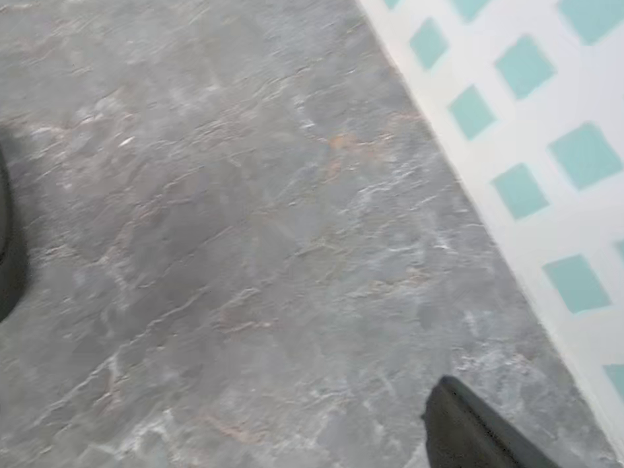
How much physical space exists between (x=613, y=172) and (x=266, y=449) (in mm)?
228

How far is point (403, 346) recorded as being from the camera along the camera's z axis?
261 millimetres

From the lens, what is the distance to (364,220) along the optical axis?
0.916 feet

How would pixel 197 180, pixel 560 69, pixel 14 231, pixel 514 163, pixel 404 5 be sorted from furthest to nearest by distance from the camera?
pixel 404 5, pixel 514 163, pixel 560 69, pixel 197 180, pixel 14 231

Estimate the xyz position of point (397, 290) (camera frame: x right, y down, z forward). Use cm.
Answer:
(4.3, 2.7, 27.1)

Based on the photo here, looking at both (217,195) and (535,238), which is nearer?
(217,195)

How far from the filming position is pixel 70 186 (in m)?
0.214

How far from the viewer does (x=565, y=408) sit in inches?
11.47

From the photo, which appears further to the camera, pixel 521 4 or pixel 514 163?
pixel 514 163

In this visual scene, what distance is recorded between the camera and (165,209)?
23.1cm

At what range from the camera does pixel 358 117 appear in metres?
0.306

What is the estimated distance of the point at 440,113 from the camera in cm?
34.7

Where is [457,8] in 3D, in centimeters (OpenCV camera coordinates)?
(9.8, -14.8, 32.3)

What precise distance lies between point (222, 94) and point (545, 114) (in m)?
0.195

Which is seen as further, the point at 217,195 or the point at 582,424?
the point at 582,424

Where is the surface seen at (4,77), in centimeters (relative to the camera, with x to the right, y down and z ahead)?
(-17.7, -8.3, 21.6)

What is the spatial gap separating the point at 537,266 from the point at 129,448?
0.865 ft

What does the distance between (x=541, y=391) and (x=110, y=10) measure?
329 millimetres

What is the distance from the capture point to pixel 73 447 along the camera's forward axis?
18.3 centimetres

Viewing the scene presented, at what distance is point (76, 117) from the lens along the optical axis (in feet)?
0.743

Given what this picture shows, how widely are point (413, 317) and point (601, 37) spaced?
169mm

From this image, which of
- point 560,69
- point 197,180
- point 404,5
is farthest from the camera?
point 404,5
